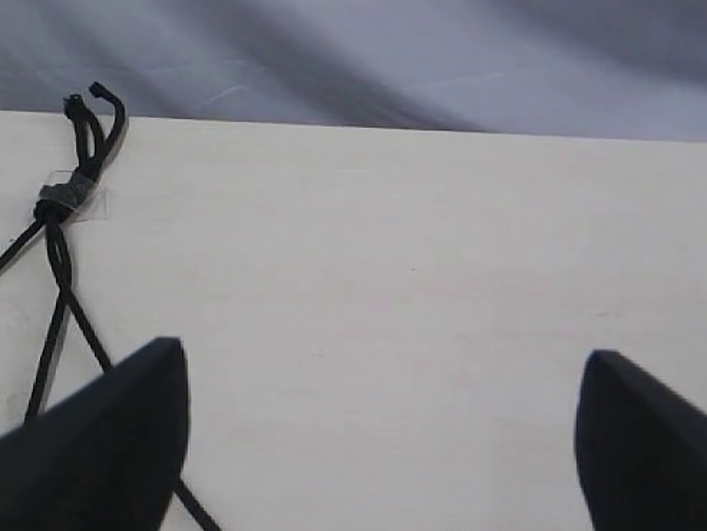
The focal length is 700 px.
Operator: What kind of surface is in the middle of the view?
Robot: A flat, pale off-white surface
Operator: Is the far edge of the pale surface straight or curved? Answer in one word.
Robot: Straight
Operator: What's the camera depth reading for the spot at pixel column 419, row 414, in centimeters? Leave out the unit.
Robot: 43.2
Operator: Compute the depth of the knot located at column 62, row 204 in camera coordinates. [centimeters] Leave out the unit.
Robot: 53.2
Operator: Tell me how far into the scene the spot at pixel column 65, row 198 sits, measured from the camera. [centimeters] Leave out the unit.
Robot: 53.5
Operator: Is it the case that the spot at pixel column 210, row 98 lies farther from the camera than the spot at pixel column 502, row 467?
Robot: yes
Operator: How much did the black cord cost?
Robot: The photo doesn't show what the cord cost, so I can't tell.
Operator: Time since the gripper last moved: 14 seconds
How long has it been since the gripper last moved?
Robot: It has been 14 seconds since the gripper last moved.
